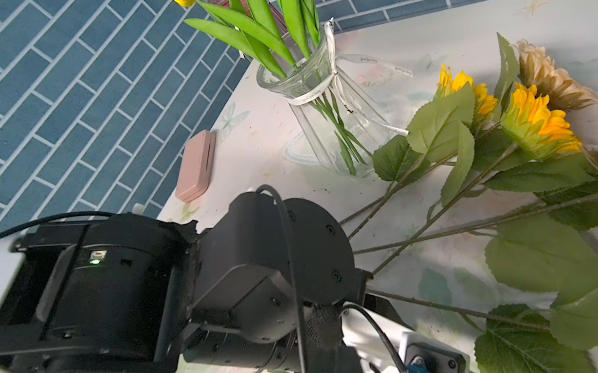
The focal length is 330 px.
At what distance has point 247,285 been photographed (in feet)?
0.50

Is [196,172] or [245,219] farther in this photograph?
[196,172]

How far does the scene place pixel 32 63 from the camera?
24.76 inches

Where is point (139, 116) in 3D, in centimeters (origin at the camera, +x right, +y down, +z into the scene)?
(-35.2, -14.6, 76.3)

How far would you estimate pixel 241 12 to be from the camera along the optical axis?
14.07 inches

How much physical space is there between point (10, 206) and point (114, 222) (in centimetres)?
63.6

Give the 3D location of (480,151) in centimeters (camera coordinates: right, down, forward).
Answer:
(20.4, -3.7, 34.9)

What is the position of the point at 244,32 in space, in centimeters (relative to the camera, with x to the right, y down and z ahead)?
(-5.6, -15.4, 35.2)

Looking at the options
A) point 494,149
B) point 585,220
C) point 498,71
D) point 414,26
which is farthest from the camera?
point 414,26

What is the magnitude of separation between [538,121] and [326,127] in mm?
219

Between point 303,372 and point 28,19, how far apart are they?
0.76 m

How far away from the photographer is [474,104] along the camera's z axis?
1.096ft

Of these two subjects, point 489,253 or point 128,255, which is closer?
point 128,255

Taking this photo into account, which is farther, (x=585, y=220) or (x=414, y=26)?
(x=414, y=26)

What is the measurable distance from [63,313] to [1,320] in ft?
0.07

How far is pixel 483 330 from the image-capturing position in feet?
0.94

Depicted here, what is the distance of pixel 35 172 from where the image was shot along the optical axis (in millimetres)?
657

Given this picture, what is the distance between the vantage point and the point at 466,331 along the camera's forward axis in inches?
11.68

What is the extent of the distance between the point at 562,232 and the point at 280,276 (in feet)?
0.89

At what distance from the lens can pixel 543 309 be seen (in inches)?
10.57

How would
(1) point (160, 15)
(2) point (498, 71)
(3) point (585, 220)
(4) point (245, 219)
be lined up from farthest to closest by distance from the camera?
(1) point (160, 15) > (2) point (498, 71) > (3) point (585, 220) > (4) point (245, 219)

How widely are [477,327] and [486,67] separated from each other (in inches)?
12.28

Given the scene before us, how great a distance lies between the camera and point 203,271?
6.49 inches
